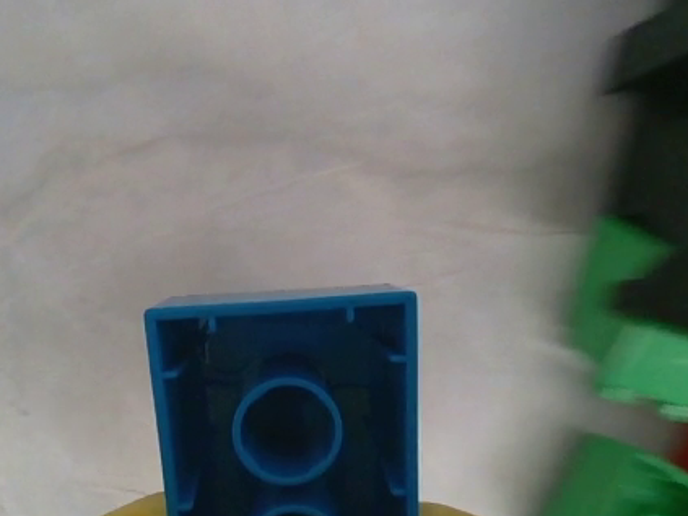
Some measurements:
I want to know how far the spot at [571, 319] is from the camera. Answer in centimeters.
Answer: 15.1cm
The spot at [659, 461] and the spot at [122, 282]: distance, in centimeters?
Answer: 11.6cm
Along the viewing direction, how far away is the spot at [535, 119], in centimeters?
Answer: 15.2cm
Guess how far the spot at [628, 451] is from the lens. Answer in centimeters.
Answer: 13.5cm
